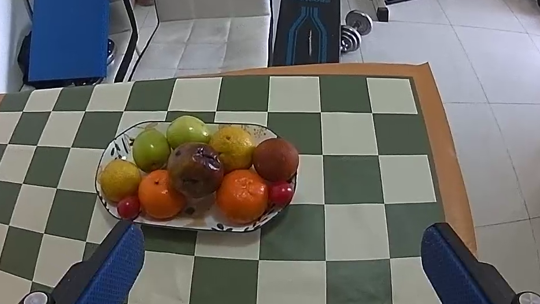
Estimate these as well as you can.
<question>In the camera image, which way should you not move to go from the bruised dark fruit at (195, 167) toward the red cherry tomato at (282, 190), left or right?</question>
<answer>left</answer>
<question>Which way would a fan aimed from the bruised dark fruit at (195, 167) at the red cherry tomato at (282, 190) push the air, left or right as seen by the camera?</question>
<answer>right</answer>
